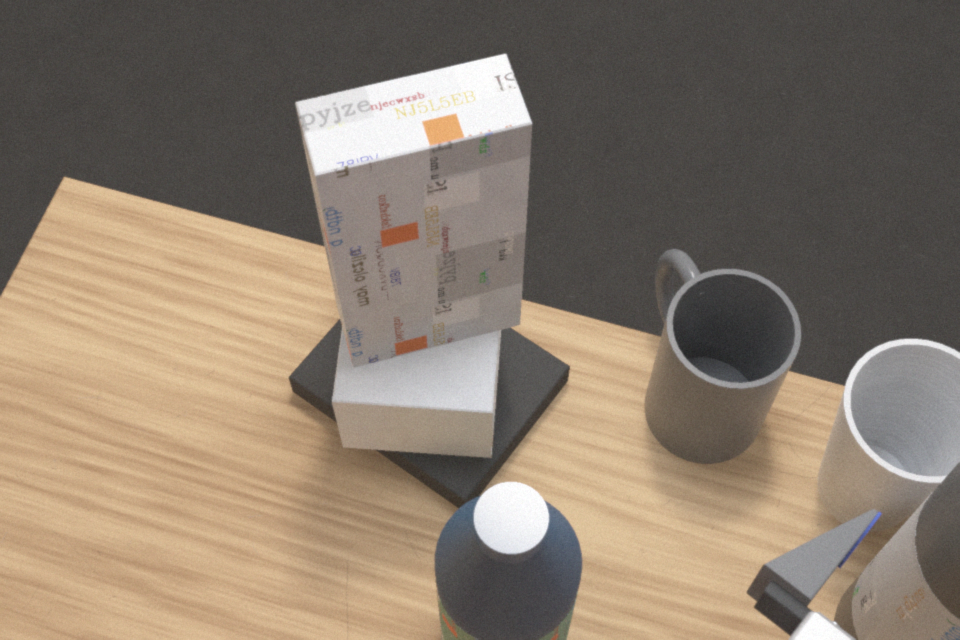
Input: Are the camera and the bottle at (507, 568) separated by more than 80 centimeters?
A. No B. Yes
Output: A
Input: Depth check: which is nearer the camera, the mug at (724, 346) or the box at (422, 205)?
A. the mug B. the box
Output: B
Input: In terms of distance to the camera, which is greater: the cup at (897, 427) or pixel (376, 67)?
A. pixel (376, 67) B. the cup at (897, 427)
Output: A
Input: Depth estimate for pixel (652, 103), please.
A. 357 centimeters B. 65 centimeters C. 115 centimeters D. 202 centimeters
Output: D
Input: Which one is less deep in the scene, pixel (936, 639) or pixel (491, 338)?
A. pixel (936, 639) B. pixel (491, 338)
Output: A
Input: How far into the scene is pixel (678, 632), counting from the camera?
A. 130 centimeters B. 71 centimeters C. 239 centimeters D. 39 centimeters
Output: B
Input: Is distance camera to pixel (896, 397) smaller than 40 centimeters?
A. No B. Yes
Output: A
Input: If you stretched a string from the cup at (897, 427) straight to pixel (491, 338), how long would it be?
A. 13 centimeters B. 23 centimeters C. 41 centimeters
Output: B
